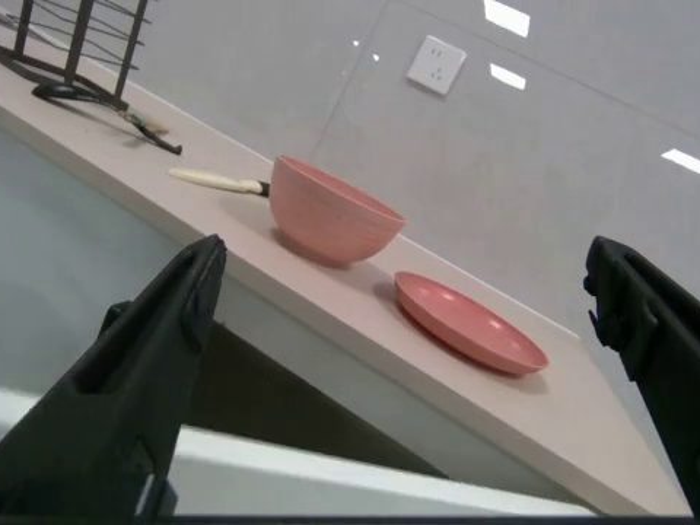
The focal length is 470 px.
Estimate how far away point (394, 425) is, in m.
0.351
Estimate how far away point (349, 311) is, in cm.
37.1
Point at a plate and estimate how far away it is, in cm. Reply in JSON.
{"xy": [439, 299], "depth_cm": 49.6}
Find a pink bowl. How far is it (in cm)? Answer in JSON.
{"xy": [339, 225], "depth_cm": 42.1}
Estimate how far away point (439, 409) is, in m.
0.339
